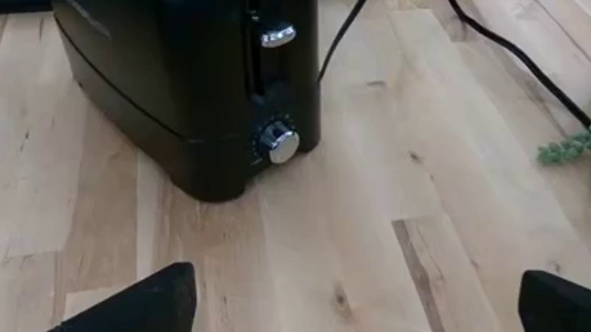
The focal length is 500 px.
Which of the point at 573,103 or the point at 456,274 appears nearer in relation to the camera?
the point at 456,274

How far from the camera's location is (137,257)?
33.4 centimetres

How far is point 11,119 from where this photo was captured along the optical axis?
42.6 centimetres

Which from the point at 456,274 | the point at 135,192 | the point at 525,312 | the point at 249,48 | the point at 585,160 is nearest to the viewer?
the point at 525,312

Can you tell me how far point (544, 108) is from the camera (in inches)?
17.35

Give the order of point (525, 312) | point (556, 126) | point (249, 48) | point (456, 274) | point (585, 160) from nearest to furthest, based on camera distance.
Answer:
1. point (525, 312)
2. point (249, 48)
3. point (456, 274)
4. point (585, 160)
5. point (556, 126)

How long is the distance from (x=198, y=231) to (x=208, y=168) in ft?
0.149

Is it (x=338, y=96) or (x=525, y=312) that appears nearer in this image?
(x=525, y=312)

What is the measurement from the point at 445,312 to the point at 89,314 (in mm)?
270

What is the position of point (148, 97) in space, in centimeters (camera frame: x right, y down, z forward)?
(-9.5, -4.4, 33.1)

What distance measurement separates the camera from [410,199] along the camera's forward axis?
369mm

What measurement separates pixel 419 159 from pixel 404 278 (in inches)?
4.43

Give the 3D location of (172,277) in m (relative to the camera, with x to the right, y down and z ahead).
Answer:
(-0.024, 0.022, 0.095)

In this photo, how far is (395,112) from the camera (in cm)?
43.4

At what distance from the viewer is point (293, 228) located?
1.149ft

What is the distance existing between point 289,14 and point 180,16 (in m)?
0.069

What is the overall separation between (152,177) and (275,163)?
9.9cm

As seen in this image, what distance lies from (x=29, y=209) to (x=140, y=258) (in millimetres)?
96

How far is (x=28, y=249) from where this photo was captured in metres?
0.337

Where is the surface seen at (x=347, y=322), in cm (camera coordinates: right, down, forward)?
(3.3, 9.7, 30.1)

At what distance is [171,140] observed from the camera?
1.108 ft

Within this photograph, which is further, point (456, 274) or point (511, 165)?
point (511, 165)

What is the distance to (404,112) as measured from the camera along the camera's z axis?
0.435 m
